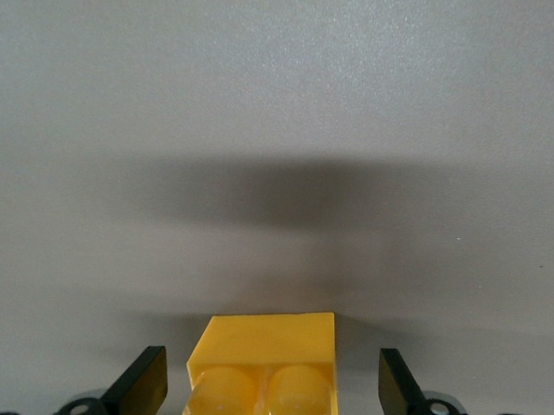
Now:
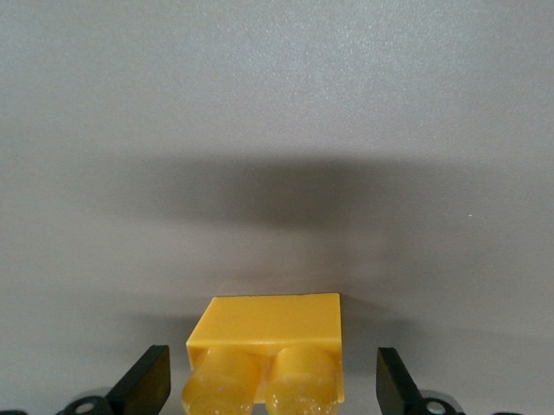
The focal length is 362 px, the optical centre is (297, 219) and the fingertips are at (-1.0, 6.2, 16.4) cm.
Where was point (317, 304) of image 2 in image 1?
[312, 324]
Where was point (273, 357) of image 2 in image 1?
[270, 377]
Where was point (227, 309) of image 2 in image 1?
[226, 329]
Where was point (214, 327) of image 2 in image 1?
[213, 347]
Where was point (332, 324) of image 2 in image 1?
[327, 344]
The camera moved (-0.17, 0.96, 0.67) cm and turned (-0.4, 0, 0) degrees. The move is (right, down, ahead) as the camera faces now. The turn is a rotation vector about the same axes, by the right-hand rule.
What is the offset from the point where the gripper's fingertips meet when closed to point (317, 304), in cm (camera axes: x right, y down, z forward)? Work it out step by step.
Match in image 1: (312, 324)
Lens distortion: small
Corrected for the turn = (312, 324) rotated by (0.4, 0, 0) degrees = (312, 321)
Disparity in y = 321 - 304 = 17 px
Pixels from centre = 321 - 219 = 102 px
Depth = (focal length · move down - pixels from centre · move ahead) / disparity = (362 · 0.96 - 102 · 0.67) / 17 = (347.52 - 68.34) / 17 = 279.18 / 17 = 16.4 cm
Right of the camera = (x - centre x) · depth / focal length = (317 - 297) · 16.4 / 362 = 0.9 cm
Down from the camera = (y - centre y) · depth / focal length = (304 - 219) · 16.4 / 362 = 3.9 cm
Offset = (right, down, depth) - fingertips = (0.9, 3.9, 16.4) - (-1.0, 6.2, 16.4) = (1.9, -2.3, 0.0) cm
Would closing now pinch that exact spot? no
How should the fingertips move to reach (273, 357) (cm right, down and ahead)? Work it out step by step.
Match in image 1: (270, 377)
Lens distortion: small
Corrected for the turn = (270, 377) rotated by (0.4, 0, 0) degrees = (270, 374)
Disparity in y = 374 - 357 = 17 px
Pixels from centre = 374 - 219 = 155 px
Depth = (focal length · move down - pixels from centre · move ahead) / disparity = (362 · 0.96 - 155 · 0.67) / 17 = (347.52 - 103.85) / 17 = 243.67 / 17 = 14.3 cm
Right of the camera = (x - centre x) · depth / focal length = (273 - 297) · 14.3 / 362 = -0.9 cm
Down from the camera = (y - centre y) · depth / focal length = (357 - 219) · 14.3 / 362 = 5.5 cm
Offset = (right, down, depth) - fingertips = (-0.9, 5.5, 14.3) - (-1.0, 6.2, 16.4) = (0.1, -0.7, -2.1) cm
Would closing now pinch that exact spot? yes
